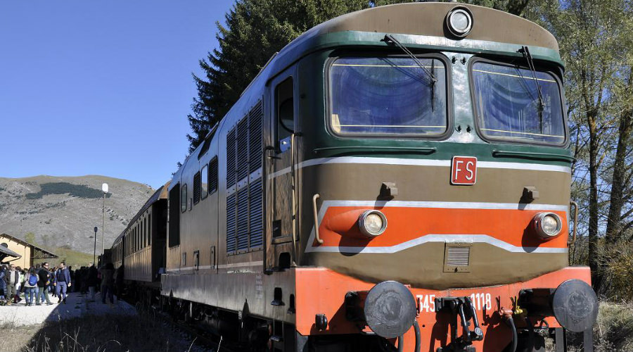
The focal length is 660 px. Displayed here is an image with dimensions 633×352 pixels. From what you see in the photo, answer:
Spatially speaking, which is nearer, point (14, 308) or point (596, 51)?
point (596, 51)

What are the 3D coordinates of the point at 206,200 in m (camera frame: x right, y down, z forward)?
(-1.67, 0.38, 9.92)

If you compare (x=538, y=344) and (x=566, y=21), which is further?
(x=566, y=21)

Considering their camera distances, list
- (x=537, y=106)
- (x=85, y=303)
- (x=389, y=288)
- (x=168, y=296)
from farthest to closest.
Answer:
1. (x=85, y=303)
2. (x=168, y=296)
3. (x=537, y=106)
4. (x=389, y=288)

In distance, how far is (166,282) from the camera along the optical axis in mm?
13508

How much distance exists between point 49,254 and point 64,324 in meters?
51.5

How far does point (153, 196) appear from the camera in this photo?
1912cm

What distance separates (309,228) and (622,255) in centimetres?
1247

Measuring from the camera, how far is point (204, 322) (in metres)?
11.2

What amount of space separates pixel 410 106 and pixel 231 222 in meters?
3.37

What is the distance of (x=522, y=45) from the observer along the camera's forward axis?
19.2 feet

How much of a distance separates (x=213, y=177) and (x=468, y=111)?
16.0ft

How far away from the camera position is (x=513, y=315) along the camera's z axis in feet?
17.9

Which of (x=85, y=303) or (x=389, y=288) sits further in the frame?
(x=85, y=303)

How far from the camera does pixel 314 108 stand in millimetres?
5414

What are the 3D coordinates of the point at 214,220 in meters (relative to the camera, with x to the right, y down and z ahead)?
(-1.44, 0.63, 9.20)

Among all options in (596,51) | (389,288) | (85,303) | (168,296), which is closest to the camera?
(389,288)

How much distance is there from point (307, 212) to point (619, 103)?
14719 mm

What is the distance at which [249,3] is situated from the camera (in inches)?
1241

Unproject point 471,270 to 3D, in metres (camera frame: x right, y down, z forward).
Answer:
(1.29, 0.78, 5.43)

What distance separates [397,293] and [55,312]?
17.7 m

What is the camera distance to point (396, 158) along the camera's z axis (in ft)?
17.4

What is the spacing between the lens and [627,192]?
704 inches
